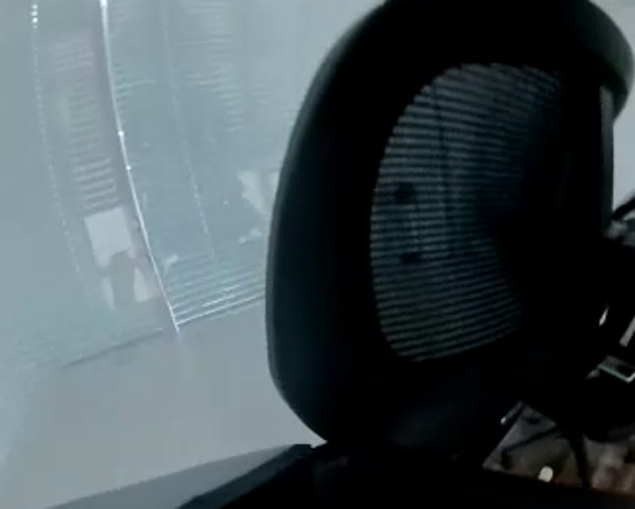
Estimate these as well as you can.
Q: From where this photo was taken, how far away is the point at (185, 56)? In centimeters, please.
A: That's 65.6 cm.
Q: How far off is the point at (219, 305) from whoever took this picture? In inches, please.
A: About 29.1 in from the camera.
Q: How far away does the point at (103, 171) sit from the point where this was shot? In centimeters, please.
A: I'd say 59.2 cm.
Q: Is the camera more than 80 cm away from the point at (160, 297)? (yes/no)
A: No
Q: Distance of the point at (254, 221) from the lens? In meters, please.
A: 0.774 m from the camera.
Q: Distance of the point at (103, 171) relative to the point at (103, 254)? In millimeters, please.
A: 183 mm or so.
